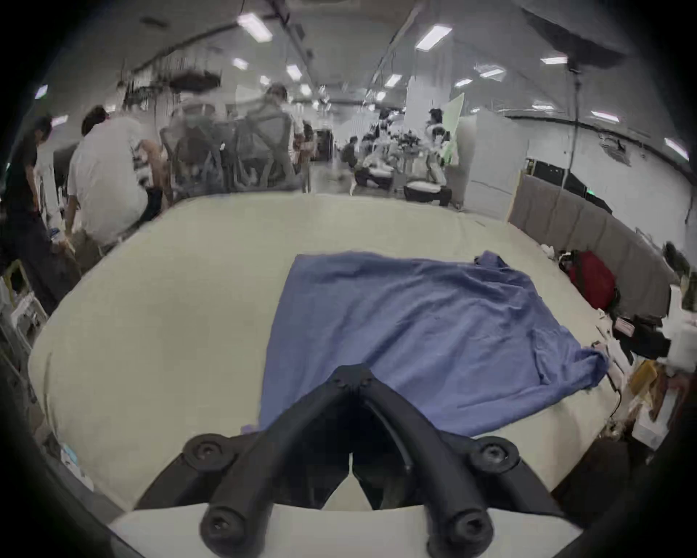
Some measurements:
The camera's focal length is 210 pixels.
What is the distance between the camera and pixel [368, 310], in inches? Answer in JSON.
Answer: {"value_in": 12.8}
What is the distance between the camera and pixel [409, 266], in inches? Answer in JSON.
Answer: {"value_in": 16.9}
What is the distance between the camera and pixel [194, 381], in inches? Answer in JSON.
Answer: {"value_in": 7.9}
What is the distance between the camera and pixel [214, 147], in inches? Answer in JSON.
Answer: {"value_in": 44.8}
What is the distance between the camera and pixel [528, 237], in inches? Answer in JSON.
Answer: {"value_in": 35.5}
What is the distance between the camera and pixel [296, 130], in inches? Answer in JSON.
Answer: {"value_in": 52.7}
